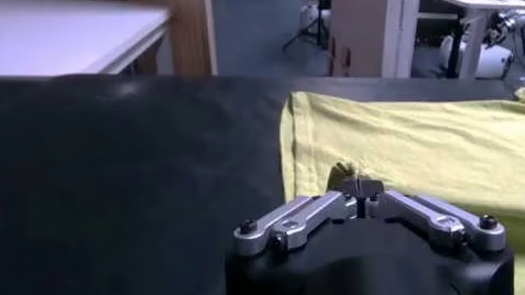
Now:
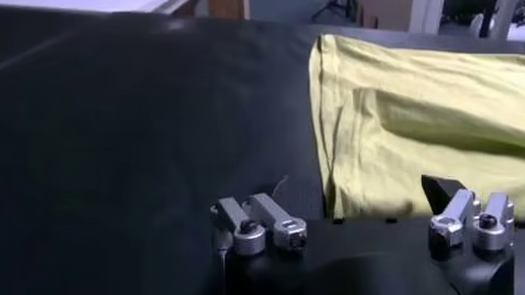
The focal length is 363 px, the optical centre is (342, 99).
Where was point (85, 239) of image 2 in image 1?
out of view
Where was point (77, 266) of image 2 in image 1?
out of view
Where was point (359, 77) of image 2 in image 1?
[336, 144]
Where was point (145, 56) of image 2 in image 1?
[90, 135]
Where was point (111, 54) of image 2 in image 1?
[48, 135]
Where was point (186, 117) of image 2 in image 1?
[135, 220]
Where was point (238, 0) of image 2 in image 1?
[203, 43]
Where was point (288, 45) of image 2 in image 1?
[257, 106]
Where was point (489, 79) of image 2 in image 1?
[476, 134]
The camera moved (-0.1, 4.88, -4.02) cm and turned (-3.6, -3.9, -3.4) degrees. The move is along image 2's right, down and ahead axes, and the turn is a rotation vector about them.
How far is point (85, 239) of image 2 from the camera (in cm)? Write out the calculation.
Same point in image 1: out of view, so can't triangulate
Depth by eye ≈ 20.4 cm
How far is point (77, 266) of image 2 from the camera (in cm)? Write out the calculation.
Same point in image 1: out of view, so can't triangulate
Depth by eye ≈ 19.0 cm
